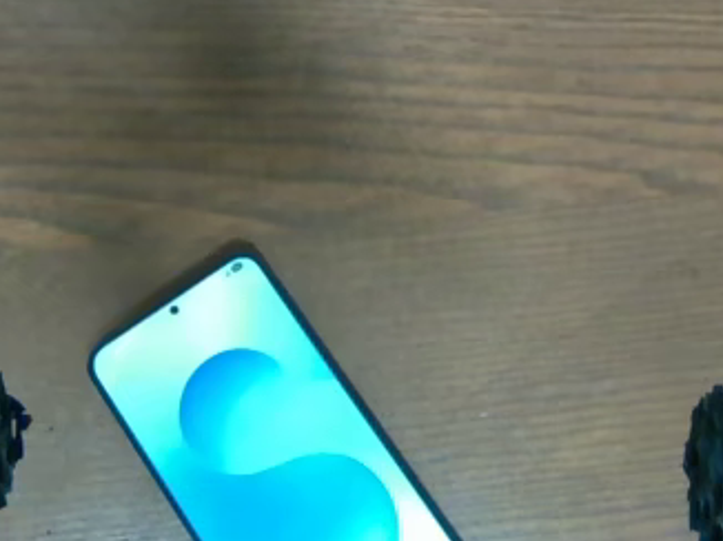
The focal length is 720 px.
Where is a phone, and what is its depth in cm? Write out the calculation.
Pixel: (293, 491)
Edge pixels: (185, 523), (361, 400)
Size in pixels = sqrt((361 - 185)^2 + (523 - 400)^2) = 215 px
True size ≈ 7.5 cm
Distance from the camera = focal length * true size / size in pixels = 720 * 7.5 / 215 = 25.1 cm
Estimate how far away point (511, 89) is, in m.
0.33
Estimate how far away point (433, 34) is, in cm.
33.5
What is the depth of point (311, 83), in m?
0.32
